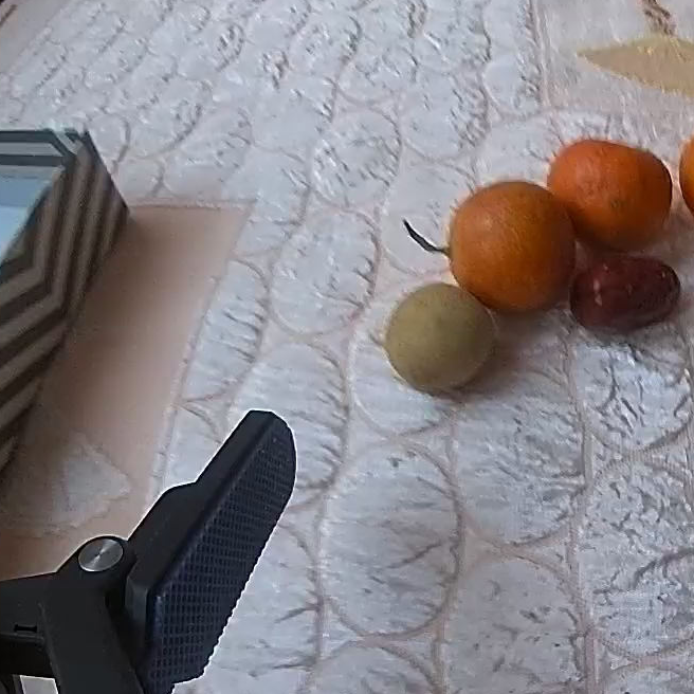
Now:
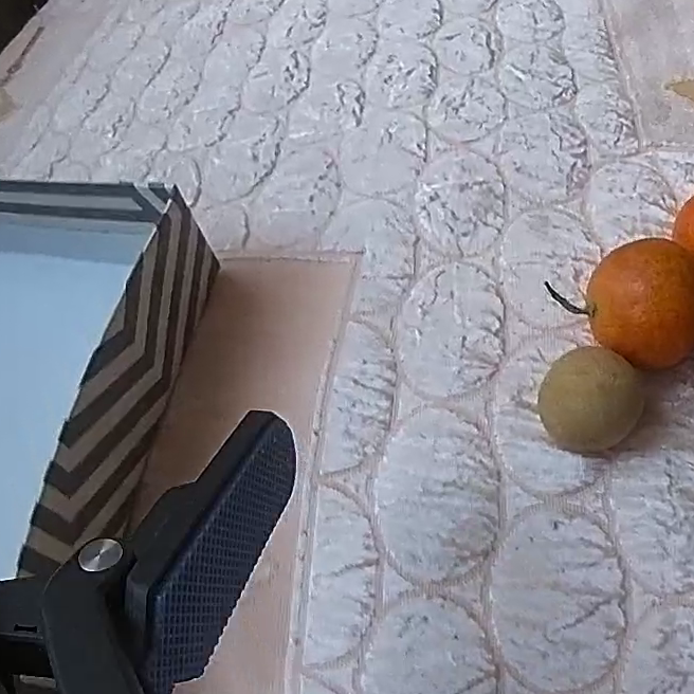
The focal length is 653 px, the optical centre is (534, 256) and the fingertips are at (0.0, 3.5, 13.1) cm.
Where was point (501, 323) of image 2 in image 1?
[372, 266]
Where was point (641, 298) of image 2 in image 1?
[488, 234]
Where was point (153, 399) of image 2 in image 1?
[50, 326]
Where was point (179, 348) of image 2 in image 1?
[81, 283]
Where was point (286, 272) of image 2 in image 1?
[186, 218]
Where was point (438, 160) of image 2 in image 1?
[341, 118]
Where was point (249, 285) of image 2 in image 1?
[152, 229]
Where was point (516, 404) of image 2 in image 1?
[372, 342]
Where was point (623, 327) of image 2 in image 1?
[473, 265]
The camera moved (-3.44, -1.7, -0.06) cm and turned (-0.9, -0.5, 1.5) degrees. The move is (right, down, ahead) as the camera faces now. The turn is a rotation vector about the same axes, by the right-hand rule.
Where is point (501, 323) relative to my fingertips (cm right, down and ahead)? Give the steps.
Match in image 1: (372, 266)
Lens distortion: small
Corrected for the turn = (372, 266) rotated by (0.9, 0.5, -1.5) degrees = (378, 260)
Shift in x = 378 - 501 = -123 px
Pixels from centre = 378 - 534 = -156 px
Depth = (focal length × move right - pixels from centre × move ahead) / shift = (653 × (-3.44) - (-156) × (-0.06)) / (-123) = (-2246.32 - 9.36) / (-123) = -2255.68 / (-123) = 18.3 cm
Right of the camera = (x - centre x) × depth / focal length = (501 - 534) × 18.3 / 653 = -0.9 cm
Down from the camera = (y - centre y) × depth / focal length = (323 - 256) × 18.3 / 653 = 1.9 cm
Offset = (right, down, depth) - fingertips = (-0.9, 1.9, 18.3) - (0.0, 3.5, 13.1) = (-0.9, -1.6, 5.2) cm
Would closing now pinch that exact spot? no
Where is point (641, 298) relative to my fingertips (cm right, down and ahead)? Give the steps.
Match in image 1: (488, 234)
Lens distortion: small
Corrected for the turn = (488, 234) rotated by (0.9, 0.5, -1.5) degrees = (493, 225)
Shift in x = 493 - 641 = -148 px
Pixels from centre = 493 - 534 = -41 px
Depth = (focal length × move right - pixels from centre × move ahead) / shift = (653 × (-3.44) - (-41) × (-0.06)) / (-148) = (-2246.32 - 2.46) / (-148) = -2248.78 / (-148) = 15.2 cm
Right of the camera = (x - centre x) × depth / focal length = (641 - 534) × 15.2 / 653 = 2.5 cm
Down from the camera = (y - centre y) × depth / focal length = (298 - 256) × 15.2 / 653 = 1.0 cm
Offset = (right, down, depth) - fingertips = (2.5, 1.0, 15.2) - (0.0, 3.5, 13.1) = (2.5, -2.5, 2.1) cm
Would closing now pinch that exact spot? no
